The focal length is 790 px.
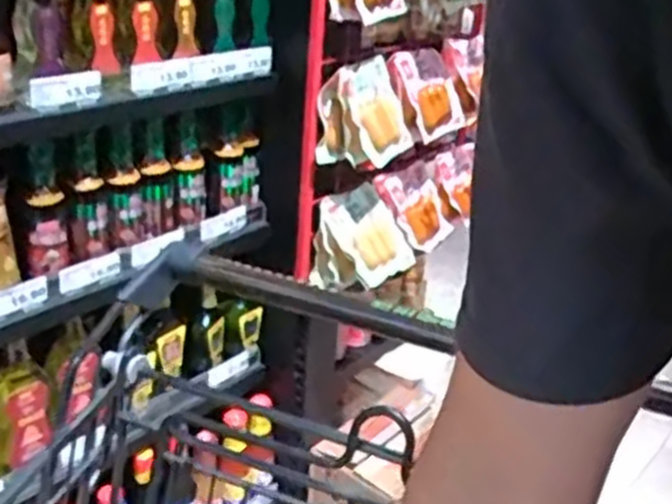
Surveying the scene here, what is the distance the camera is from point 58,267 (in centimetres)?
102.6

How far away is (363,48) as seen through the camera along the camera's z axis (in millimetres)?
1193

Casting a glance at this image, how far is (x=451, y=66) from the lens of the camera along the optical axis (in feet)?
4.332

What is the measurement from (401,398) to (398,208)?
0.522 metres

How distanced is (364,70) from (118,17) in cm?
35.4

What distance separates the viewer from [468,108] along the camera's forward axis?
1372 millimetres

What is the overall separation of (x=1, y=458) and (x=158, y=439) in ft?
0.735

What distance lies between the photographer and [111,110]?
3.235 ft

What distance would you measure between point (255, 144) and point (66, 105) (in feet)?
1.151

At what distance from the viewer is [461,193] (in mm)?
1456

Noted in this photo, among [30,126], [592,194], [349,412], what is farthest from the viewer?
[349,412]

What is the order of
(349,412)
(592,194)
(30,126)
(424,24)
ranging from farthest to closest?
1. (349,412)
2. (424,24)
3. (30,126)
4. (592,194)

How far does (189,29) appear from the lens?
104.5 cm

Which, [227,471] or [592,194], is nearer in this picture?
[592,194]

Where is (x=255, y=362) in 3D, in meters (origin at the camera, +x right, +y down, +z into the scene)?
(-0.139, 0.191, 1.385)

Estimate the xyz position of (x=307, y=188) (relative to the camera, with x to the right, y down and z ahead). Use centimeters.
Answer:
(-4.3, -9.6, 119.1)

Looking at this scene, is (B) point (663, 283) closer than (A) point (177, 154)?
Yes

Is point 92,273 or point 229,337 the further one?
point 229,337

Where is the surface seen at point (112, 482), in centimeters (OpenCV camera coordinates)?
(-32.7, 33.7, 118.5)

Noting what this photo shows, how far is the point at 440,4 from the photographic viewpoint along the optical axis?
3.917ft

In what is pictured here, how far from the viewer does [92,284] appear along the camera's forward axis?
1.057m

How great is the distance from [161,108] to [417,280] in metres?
0.715

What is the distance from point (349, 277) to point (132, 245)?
33.9 cm
